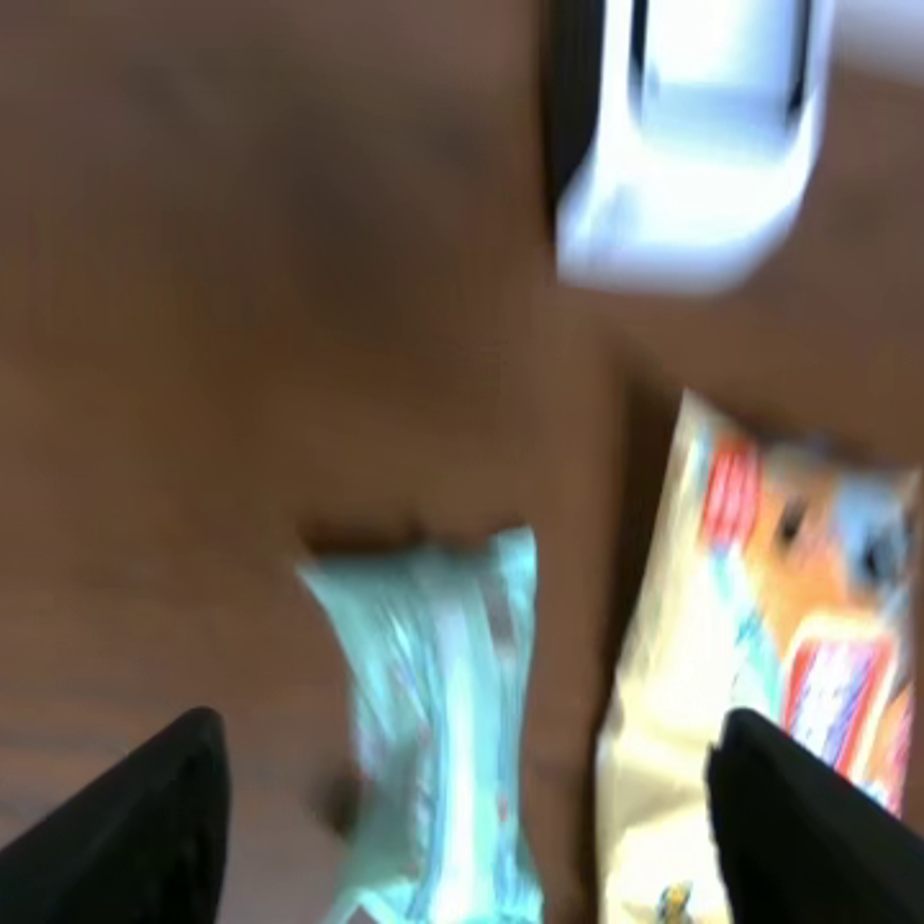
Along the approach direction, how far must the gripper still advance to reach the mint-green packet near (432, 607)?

Around 0.141 m.

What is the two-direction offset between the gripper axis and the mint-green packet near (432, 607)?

0.009 m left; 0.081 m down.

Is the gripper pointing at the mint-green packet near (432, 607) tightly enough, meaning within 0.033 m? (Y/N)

N.

